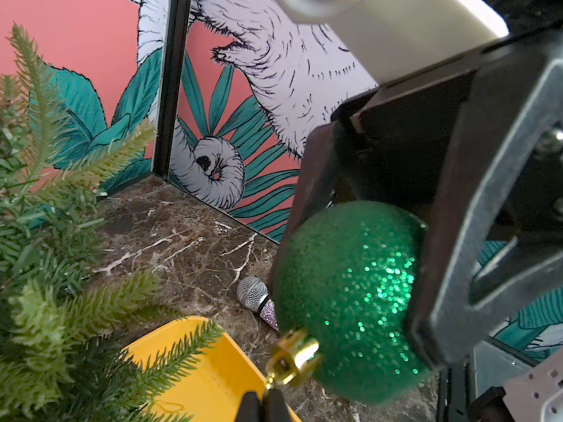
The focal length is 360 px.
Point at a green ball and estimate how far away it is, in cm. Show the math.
Pixel: (346, 271)
Edge pixels: (275, 304), (408, 300)
Size in the image = √((408 - 275)² + (304 - 300)²) = 133 px
True size ≈ 3.6 cm
Depth = focal length · true size / size in the image = 360 · 3.6 / 133 = 9.7 cm
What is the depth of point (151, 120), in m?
0.85
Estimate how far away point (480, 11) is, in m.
0.11
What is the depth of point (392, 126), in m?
0.14
